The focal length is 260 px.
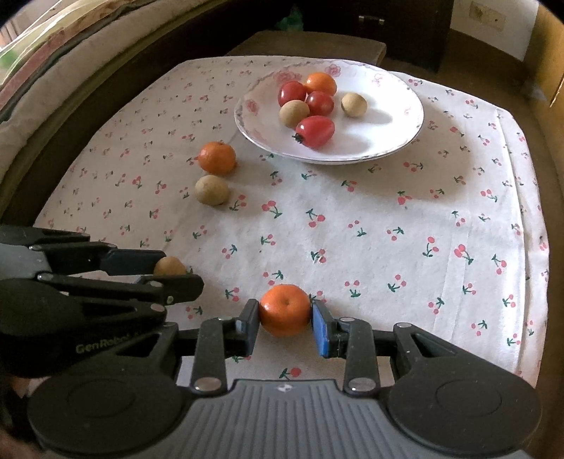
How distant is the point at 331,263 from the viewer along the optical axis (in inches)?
7.46

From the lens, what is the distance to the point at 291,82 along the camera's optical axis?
0.245 m

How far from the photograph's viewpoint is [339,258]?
190 millimetres

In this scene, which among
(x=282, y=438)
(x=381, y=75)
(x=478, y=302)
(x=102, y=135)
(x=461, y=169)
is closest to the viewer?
(x=282, y=438)

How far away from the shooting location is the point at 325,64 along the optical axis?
26.6 cm

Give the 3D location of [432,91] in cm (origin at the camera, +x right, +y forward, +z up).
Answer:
(19.2, 25.8, 19.9)

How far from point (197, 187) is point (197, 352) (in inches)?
6.57

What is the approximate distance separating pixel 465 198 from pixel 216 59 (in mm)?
442

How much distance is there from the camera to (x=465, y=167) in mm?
207

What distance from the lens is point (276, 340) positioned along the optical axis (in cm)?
17.2

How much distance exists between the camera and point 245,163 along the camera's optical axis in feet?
0.798

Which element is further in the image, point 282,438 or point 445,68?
point 445,68

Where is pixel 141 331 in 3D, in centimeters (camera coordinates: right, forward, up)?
(-6.4, 10.2, -3.9)

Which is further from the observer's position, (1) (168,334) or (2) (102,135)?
(2) (102,135)

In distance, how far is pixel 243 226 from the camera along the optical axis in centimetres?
21.4

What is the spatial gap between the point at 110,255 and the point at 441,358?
7.35 inches

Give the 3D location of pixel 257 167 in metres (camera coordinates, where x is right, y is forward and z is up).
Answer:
(-0.025, 0.240, 0.073)

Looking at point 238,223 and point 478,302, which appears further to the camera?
point 238,223

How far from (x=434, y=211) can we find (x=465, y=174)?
0.065 metres

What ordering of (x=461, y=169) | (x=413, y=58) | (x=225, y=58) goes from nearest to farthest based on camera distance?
1. (x=461, y=169)
2. (x=225, y=58)
3. (x=413, y=58)

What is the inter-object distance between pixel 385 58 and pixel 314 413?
110.4 centimetres

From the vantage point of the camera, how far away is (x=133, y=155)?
277 millimetres

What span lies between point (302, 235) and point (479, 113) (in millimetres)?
289
